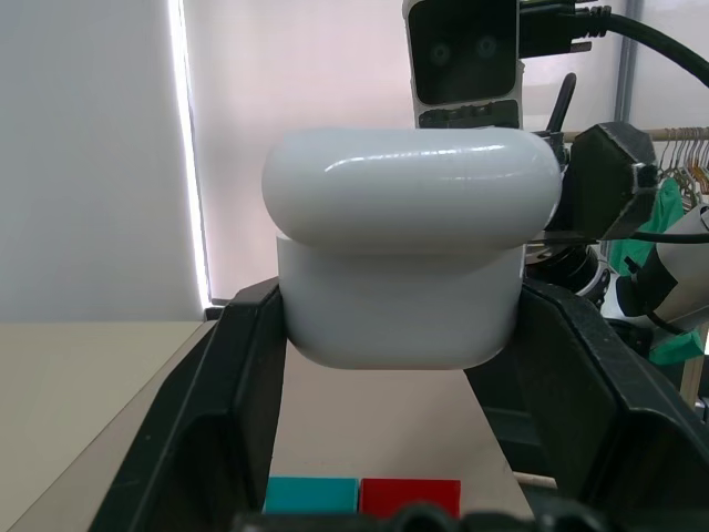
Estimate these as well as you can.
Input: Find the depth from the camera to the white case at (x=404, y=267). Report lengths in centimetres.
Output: 8.5 cm
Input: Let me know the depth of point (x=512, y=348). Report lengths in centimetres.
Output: 9.3 cm
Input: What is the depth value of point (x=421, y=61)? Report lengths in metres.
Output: 0.166 m
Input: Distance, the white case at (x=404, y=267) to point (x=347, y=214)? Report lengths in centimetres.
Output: 1.8 cm
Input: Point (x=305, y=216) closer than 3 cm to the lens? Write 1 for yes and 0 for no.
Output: 0
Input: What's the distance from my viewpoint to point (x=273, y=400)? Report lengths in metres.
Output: 0.084 m
